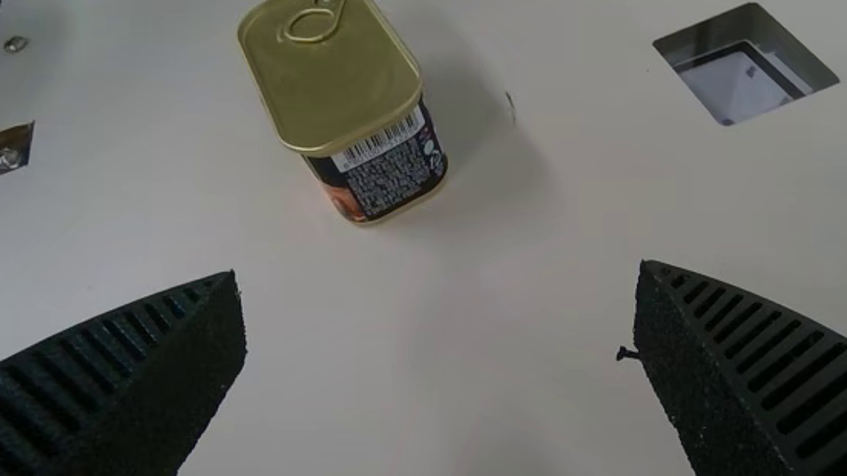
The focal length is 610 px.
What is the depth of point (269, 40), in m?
0.249
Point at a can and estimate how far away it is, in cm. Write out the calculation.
Position in the image: (338, 77)
Endpoints: (277, 133), (417, 63)
Size in the image = √((417 − 277)² + (133 − 63)²) = 157 px
Physical size ≈ 5.7 cm
Distance from the camera = focal length × physical size / size in the image = 610 × 5.7 / 157 = 22.1 cm
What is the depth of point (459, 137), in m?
0.263
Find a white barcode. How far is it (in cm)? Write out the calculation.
Position in the image: (393, 135)
Endpoints: (338, 167), (423, 116)
Size in the image = √((423 − 338)² + (167 − 116)²) = 99 px
Physical size ≈ 3.6 cm
Distance from the camera = focal length × physical size / size in the image = 610 × 3.6 / 99 = 22.2 cm
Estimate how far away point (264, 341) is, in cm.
23.1
